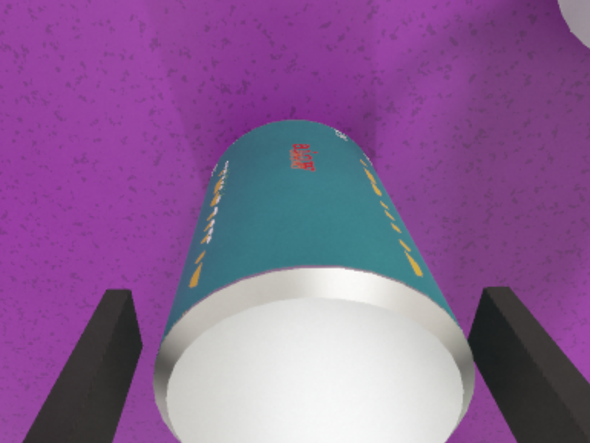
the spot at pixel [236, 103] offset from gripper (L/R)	left: 22 mm
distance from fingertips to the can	36 mm
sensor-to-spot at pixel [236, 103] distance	175 mm
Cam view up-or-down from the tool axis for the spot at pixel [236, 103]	up
